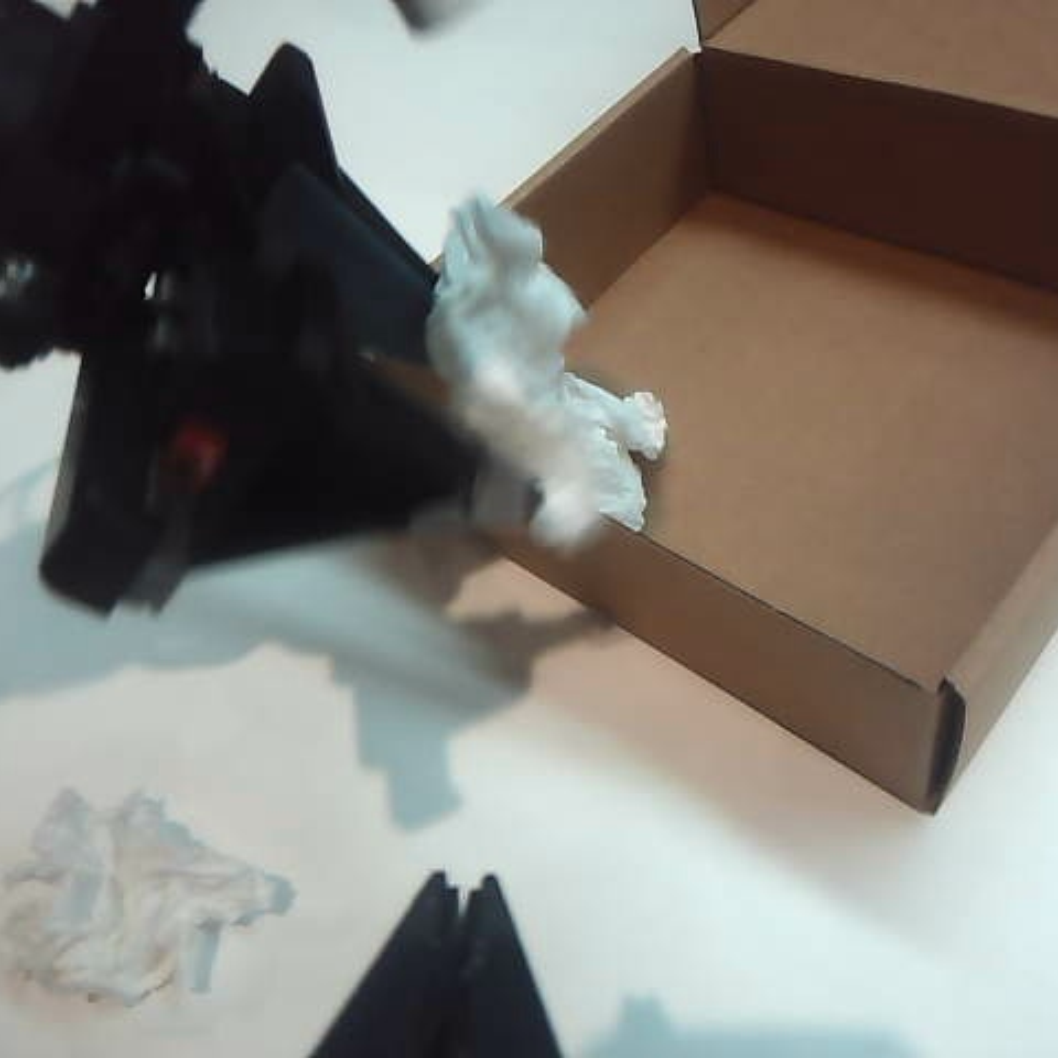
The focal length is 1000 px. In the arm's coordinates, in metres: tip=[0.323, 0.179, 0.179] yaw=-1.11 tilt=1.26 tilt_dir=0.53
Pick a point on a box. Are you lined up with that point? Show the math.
Box: pixel (915, 258)
Where the gripper would land, going straight down: below the image
Error right in the image: about 0.104 m
Error up in the image: about 0.273 m
Image right, in the arm's axes = (cos(yaw), sin(yaw)) = (cos(-1.11), sin(-1.11)) = (0.445, -0.896)
Image up, in the arm's axes = (-sin(yaw), cos(yaw)) = (0.896, 0.445)
Move = error right * image right + error up * image up = 0.104 * (0.445, -0.896) + 0.273 * (0.896, 0.445) = (0.291, 0.028) m
New position = tip + move = (0.323, 0.179) + (0.291, 0.028) = (0.614, 0.207) m
Length of the move = sqrt(0.291^2 + 0.028^2) = 0.292 m
Lined up (within 0.02 m)? 0.292 >= 0.02, so no
